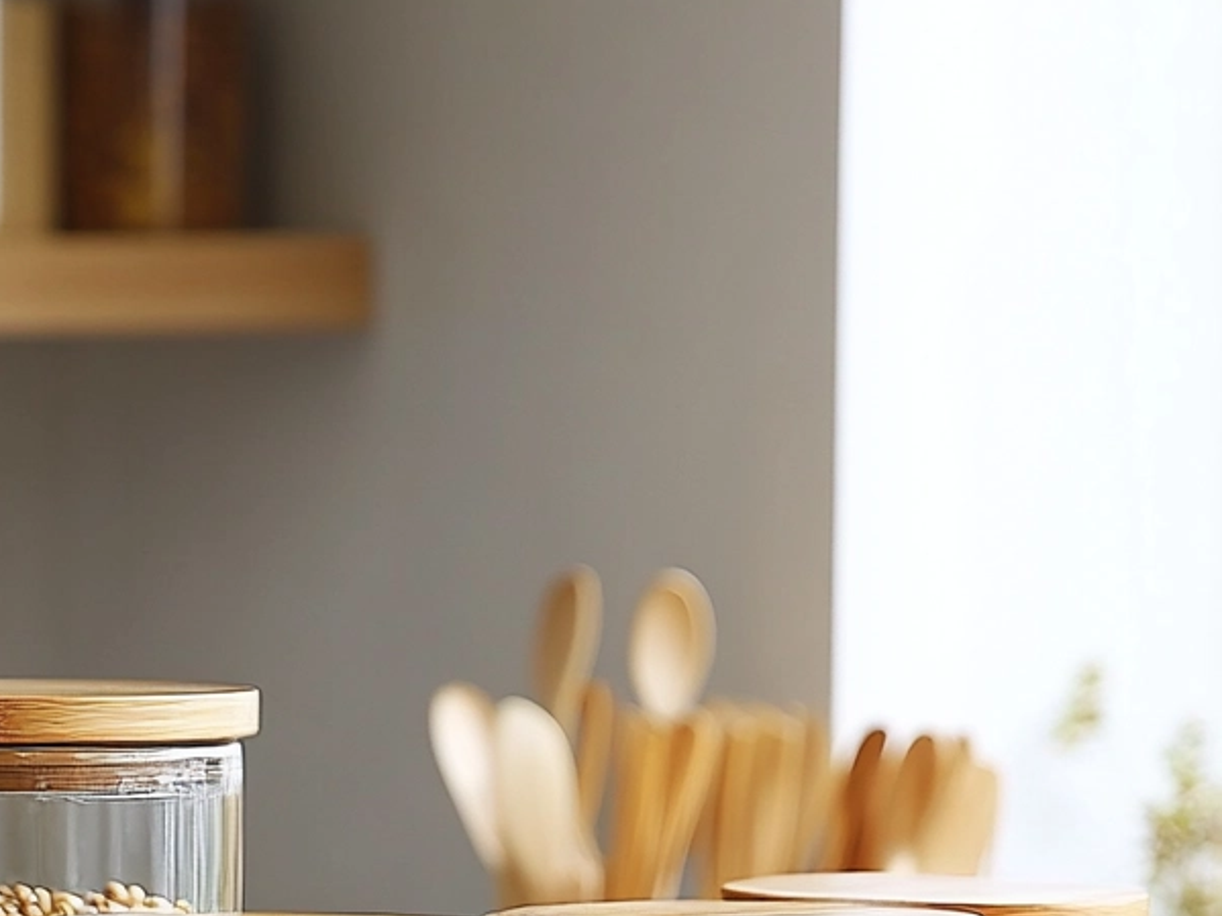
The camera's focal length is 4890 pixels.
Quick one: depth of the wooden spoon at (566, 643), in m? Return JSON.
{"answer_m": 1.48}

